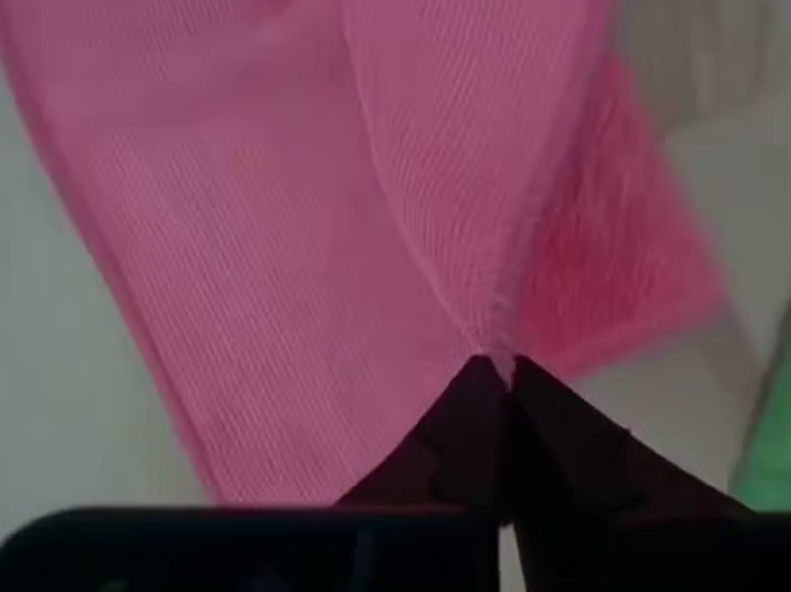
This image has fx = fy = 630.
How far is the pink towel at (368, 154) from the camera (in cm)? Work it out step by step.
Actual size ≈ 16.8 cm
Edges: (81, 234), (622, 84)
Size in the image = √((622 - 81)² + (234 - 84)²) = 561 px
Distance from the camera = focal length · actual size / size in the image = 630 · 16.8 / 561 = 18.9 cm
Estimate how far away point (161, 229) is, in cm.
18.7
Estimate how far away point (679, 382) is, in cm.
17.7
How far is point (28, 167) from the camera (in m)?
0.193
